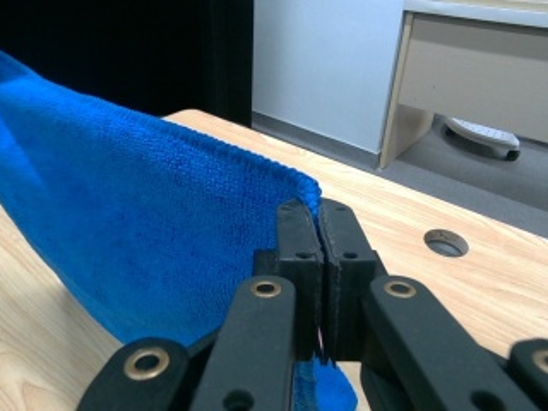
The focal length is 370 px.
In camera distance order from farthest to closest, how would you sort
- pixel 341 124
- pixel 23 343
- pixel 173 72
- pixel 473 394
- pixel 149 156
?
pixel 341 124 > pixel 173 72 > pixel 23 343 > pixel 149 156 > pixel 473 394

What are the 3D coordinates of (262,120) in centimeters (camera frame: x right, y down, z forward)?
(-6.0, -46.1, 202.7)

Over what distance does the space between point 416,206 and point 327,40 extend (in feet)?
4.27

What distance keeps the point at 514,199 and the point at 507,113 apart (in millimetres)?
394

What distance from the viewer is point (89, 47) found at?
122.8 cm

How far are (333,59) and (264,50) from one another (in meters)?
0.39

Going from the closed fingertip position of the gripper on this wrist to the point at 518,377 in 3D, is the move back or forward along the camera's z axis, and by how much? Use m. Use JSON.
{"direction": "back", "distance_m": 0.059}

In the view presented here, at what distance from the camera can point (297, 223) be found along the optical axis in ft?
0.30

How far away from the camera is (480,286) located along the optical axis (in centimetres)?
37.8

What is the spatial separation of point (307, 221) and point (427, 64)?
1.55 meters

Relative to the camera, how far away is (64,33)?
1154 millimetres

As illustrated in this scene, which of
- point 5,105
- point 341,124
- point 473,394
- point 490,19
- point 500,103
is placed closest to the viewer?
point 473,394

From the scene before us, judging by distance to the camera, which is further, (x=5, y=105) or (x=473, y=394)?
(x=5, y=105)

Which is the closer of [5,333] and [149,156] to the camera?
[149,156]

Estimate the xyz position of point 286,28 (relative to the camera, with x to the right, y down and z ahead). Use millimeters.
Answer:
(59, -807, 1686)

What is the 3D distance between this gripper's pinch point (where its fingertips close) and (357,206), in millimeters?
393

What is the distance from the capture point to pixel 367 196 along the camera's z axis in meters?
0.51

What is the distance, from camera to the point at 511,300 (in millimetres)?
365

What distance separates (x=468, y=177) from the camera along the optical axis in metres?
1.66

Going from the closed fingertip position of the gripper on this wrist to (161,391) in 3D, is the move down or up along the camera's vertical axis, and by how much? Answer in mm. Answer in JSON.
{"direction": "down", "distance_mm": 19}

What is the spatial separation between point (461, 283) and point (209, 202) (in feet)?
1.12

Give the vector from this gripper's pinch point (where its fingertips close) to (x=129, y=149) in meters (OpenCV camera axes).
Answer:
(-0.072, -0.030, 0.047)

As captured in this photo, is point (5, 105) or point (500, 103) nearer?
point (5, 105)

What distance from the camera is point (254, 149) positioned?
618 mm

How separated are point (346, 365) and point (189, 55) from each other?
4.864ft

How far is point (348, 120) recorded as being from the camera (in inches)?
67.33

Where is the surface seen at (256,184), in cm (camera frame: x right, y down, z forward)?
(-0.5, -0.7, 11.4)
